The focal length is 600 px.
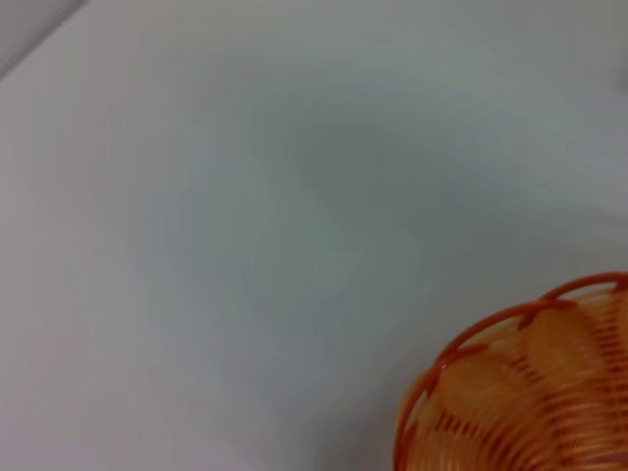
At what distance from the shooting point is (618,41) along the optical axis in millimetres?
291

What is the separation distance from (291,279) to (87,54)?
164 mm

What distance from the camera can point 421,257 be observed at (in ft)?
0.807

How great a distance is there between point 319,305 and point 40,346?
111 mm

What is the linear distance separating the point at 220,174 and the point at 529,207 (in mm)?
135

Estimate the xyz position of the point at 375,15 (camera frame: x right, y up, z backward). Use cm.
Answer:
(3.5, 11.4, -30.8)

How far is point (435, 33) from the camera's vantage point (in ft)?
0.983

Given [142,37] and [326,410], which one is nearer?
[326,410]

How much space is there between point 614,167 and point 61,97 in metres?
0.258

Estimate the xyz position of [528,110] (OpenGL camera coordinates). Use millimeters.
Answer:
(101, 59, -276)

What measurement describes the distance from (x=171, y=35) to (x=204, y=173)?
0.087m

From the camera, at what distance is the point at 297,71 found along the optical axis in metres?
0.294

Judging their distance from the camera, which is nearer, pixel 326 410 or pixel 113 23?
pixel 326 410

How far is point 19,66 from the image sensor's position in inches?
12.09

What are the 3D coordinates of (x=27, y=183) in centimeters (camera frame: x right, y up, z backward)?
(-12.6, 2.5, -27.3)

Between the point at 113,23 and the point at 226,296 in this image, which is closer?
the point at 226,296

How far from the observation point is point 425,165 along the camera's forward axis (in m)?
0.266

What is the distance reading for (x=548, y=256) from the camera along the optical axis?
0.243 m

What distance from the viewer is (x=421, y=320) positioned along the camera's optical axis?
234mm

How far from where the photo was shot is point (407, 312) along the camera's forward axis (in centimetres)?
23.6

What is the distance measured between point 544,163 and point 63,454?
0.226 meters
